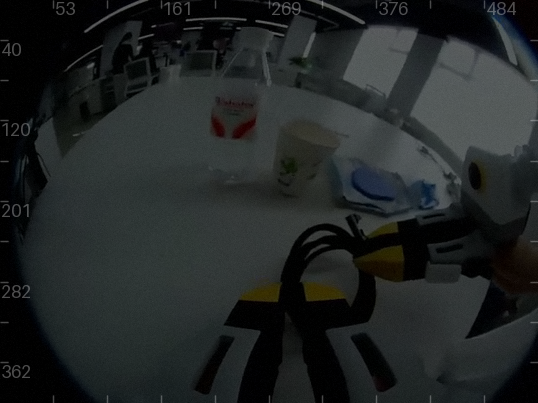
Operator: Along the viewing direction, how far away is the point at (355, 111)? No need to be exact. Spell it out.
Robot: eighty-six centimetres
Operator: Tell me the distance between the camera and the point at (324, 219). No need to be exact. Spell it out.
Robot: twenty-two centimetres
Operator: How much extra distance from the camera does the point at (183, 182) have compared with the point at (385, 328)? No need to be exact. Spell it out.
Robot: six centimetres
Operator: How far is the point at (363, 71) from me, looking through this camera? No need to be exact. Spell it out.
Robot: two hundred seventy-two centimetres
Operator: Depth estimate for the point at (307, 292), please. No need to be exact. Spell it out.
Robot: nine centimetres
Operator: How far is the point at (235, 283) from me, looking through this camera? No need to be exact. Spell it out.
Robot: fourteen centimetres
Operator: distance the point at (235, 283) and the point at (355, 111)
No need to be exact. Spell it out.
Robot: one hundred four centimetres
